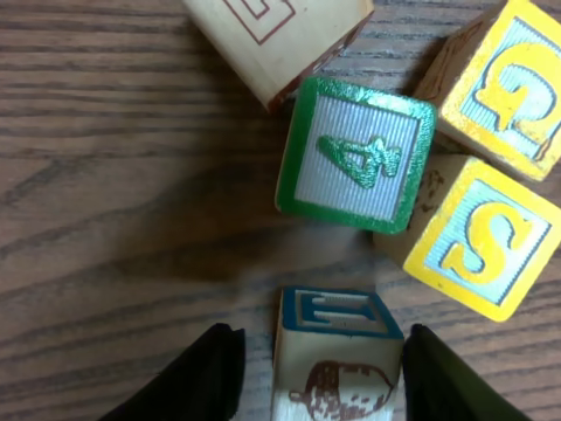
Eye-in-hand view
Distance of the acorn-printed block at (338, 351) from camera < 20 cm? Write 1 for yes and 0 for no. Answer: 1
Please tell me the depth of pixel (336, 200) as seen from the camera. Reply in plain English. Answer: Somewhere near 8.2 cm.
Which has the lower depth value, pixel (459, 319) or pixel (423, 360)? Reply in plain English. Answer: Pixel (423, 360), by the look of it.
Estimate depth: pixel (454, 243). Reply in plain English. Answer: Somewhere near 8.3 cm.
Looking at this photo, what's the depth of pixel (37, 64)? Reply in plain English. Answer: Pixel (37, 64) sits about 10.9 cm away.
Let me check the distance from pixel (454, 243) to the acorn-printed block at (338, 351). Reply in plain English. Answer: Looks like 3.7 cm.
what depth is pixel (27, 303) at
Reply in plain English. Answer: Roughly 12.0 cm from the viewpoint.
